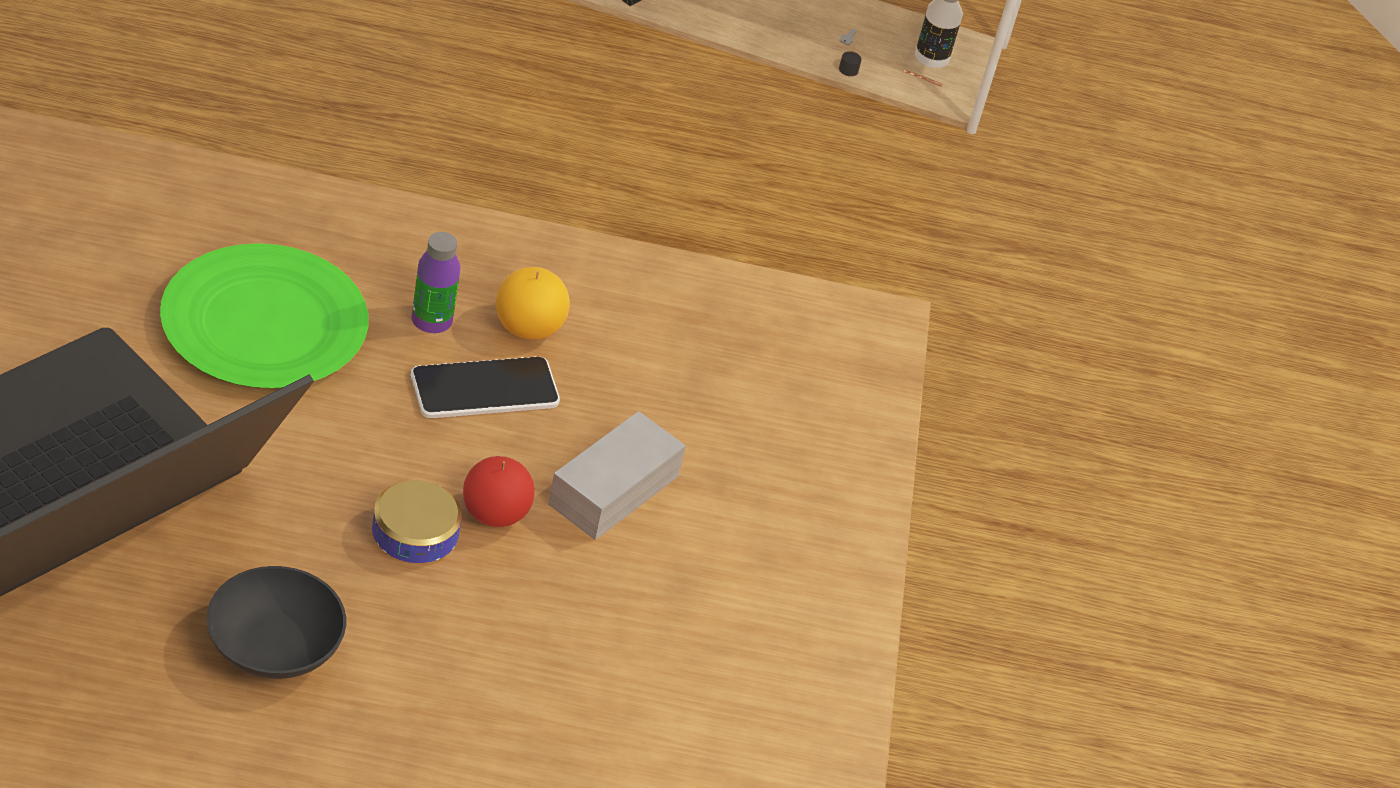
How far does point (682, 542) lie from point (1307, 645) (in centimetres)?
125.3

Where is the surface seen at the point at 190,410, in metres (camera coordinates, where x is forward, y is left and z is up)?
(2.734, 0.508, -0.016)

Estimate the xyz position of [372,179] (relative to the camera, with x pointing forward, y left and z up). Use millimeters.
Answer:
(3995, 477, 313)

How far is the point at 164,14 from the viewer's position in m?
4.18

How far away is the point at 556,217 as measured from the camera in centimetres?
400.5

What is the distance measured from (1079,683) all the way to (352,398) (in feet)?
3.89

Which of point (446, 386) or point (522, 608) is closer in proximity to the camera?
point (522, 608)

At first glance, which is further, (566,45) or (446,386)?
(566,45)

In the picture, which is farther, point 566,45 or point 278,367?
point 566,45

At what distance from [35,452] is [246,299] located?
1.019ft

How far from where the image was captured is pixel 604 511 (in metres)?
2.70

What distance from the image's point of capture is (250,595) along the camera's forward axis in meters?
2.58

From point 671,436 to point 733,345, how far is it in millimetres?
211

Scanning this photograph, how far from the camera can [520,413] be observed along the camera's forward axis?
9.267 ft

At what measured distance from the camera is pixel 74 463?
265.9cm

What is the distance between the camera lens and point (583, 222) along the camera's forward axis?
400.7 cm

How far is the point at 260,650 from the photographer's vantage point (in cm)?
254.9

